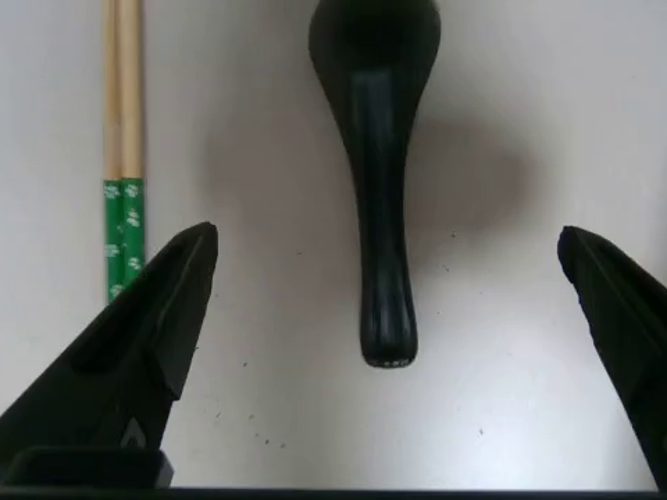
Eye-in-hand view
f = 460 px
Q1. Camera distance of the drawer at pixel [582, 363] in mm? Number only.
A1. 177

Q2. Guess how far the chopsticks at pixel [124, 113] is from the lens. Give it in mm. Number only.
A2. 173

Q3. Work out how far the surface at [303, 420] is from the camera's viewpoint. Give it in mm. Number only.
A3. 197

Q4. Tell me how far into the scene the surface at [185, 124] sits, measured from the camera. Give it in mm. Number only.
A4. 174

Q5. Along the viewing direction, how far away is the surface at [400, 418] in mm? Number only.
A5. 191

